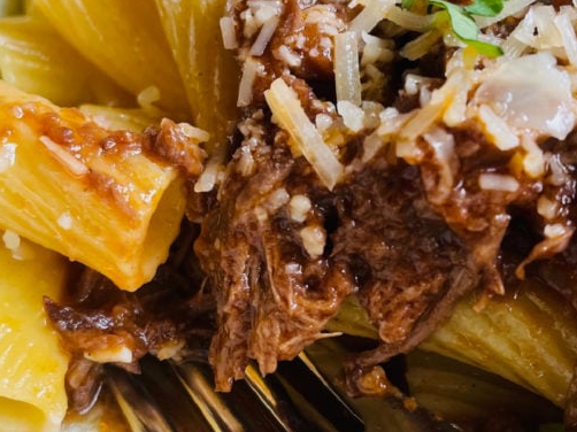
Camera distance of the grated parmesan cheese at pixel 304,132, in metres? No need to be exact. 0.20
